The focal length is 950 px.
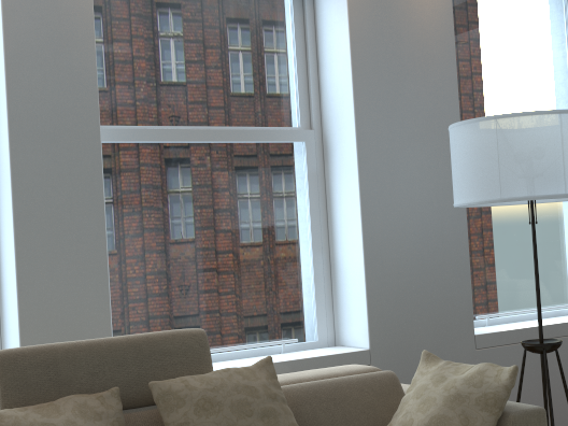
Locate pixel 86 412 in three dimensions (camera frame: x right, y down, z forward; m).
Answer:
(-0.66, 0.66, 3.20)

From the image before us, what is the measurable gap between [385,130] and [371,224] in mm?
502

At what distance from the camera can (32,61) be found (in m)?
4.11

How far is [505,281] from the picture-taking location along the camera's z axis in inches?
227

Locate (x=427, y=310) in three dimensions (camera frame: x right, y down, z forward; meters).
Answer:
(0.76, 0.52, 5.05)

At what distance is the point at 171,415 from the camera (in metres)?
3.32

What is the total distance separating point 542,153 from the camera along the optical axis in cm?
391

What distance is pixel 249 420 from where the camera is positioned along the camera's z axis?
335 centimetres

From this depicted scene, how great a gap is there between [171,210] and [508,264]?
2215 millimetres

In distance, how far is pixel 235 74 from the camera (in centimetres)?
499

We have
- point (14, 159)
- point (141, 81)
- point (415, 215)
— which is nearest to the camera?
point (14, 159)

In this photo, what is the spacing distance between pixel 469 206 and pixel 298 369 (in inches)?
45.1

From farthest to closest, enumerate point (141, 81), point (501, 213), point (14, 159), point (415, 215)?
1. point (501, 213)
2. point (415, 215)
3. point (141, 81)
4. point (14, 159)

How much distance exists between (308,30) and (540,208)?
6.31 feet

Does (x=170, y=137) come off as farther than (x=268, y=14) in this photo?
No

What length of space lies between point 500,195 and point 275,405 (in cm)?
132

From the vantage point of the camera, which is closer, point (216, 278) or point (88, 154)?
point (88, 154)

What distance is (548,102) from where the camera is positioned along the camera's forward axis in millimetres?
6071

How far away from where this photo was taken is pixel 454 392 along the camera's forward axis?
138 inches

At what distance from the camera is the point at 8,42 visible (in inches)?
160

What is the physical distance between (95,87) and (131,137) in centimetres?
46

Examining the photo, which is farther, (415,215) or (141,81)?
(415,215)

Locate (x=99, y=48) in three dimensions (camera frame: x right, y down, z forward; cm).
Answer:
(-89, -79, 464)
